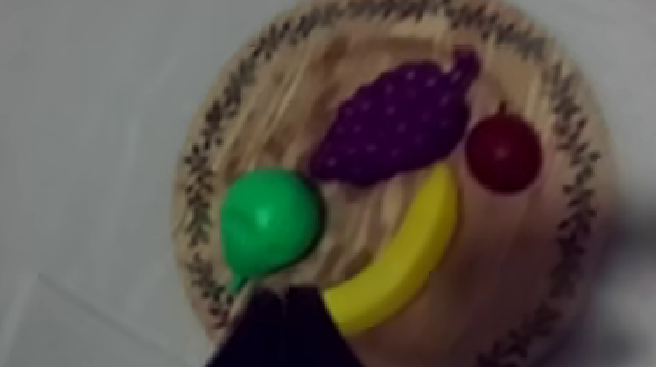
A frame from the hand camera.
<question>What's the distance to the banana located at (396, 261) from the camera position? Give it in centimetres.</question>
<answer>40.6cm</answer>
<question>In the actual world, the round wooden board located at (541, 332) is how far from the green pear located at (270, 224)? Give it in centimetres.</question>
<answer>18.1cm</answer>
<question>Give me the range from the camera to the small red fruit located at (506, 151). Give it in centimetres.</question>
<answer>39.2cm</answer>
